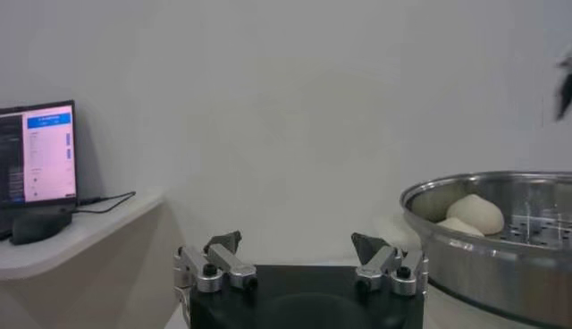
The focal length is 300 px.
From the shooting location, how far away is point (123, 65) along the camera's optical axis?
702mm

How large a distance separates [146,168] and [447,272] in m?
0.68

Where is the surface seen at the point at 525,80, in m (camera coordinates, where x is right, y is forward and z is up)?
(0.503, 0.613, 0.178)

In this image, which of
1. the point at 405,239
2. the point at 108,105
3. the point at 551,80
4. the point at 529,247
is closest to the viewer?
the point at 529,247

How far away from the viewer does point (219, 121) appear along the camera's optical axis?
0.70m

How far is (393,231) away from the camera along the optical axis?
0.37 meters

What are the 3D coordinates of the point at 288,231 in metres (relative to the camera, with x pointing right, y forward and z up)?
(0.002, 0.717, -0.161)

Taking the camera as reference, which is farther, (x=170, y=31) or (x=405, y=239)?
(x=170, y=31)

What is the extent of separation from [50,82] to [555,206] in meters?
1.06

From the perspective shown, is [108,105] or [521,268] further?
[108,105]

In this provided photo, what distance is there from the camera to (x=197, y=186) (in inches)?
28.60

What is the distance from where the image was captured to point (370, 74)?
647 millimetres

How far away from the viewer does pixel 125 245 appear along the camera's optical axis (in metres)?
0.77

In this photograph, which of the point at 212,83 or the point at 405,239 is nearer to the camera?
the point at 405,239

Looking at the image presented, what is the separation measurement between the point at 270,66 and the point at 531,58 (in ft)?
1.80

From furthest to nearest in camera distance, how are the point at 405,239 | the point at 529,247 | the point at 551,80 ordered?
the point at 551,80 > the point at 405,239 > the point at 529,247

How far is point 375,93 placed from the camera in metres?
0.65

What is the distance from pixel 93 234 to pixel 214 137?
1.049ft

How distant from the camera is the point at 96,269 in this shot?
2.594 ft

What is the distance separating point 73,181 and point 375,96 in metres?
0.73

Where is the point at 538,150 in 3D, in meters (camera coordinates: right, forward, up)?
(0.543, 0.629, 0.032)

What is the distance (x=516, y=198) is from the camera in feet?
1.46

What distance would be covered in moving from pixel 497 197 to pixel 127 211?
0.68 metres
